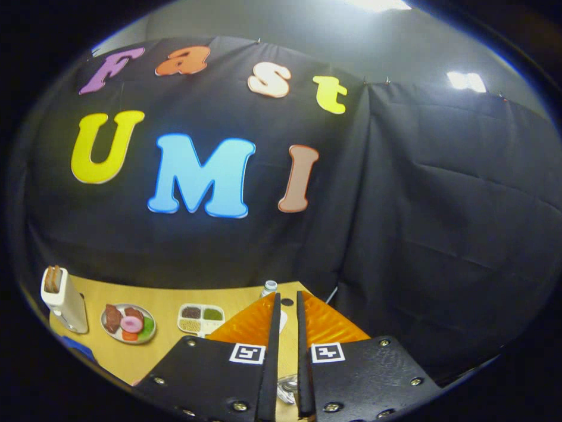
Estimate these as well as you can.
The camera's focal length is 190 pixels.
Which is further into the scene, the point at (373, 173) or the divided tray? The point at (373, 173).
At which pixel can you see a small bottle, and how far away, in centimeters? (268, 288), 56 cm
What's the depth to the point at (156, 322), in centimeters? 44 cm.
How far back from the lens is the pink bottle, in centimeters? No pink bottle in this image.
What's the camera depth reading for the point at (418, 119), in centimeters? 61 cm.
